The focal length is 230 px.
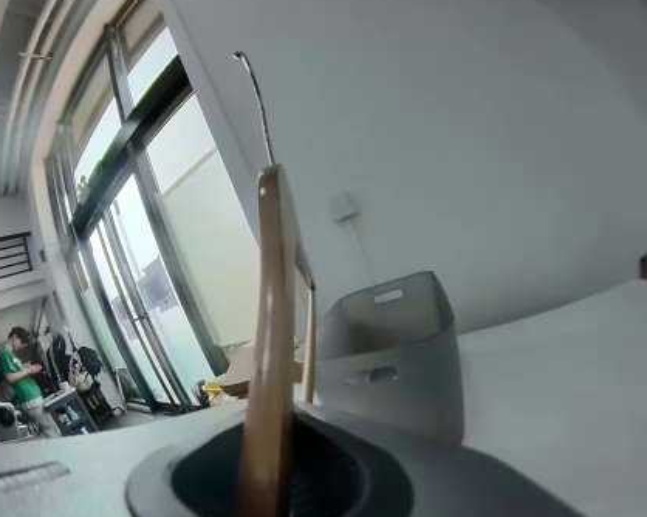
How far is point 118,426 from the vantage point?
1.82 metres

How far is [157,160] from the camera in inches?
59.54

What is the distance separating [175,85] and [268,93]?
98.7 centimetres

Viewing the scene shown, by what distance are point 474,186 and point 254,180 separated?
31.21 inches

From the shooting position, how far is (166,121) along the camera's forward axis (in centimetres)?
140.8

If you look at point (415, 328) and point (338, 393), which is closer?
point (338, 393)

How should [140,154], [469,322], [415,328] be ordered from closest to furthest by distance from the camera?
1. [415,328]
2. [469,322]
3. [140,154]

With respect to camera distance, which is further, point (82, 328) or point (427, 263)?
point (82, 328)

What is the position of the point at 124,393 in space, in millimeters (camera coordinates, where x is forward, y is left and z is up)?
(2360, 2950, -2041)

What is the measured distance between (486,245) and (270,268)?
2.773 feet

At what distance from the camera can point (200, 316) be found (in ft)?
5.24

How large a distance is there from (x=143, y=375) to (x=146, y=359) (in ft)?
1.35

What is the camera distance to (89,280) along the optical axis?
7.036 feet

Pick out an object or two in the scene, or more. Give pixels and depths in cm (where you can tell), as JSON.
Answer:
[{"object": "container", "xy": [392, 349], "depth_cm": 28.9}, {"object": "hanger", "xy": [271, 324]}]

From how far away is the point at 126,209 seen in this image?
169.0 centimetres

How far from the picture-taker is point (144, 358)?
78.77 inches

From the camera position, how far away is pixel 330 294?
2.963 ft

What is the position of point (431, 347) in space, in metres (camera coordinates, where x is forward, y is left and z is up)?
(0.281, -0.140, -0.109)
